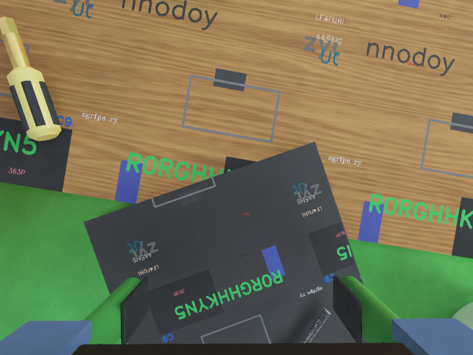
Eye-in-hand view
* **fingertip plane to the book:** 0.8 in
* **Wrist image vertical direction from the gripper's centerline for the bolt:** down
* **end effector line-up move for the book:** left: 0.1 in, then up: 0.5 in
* **the bolt z-depth:** 6.8 in
* **hand lateral shift for the screwdriver:** left: 4.7 in
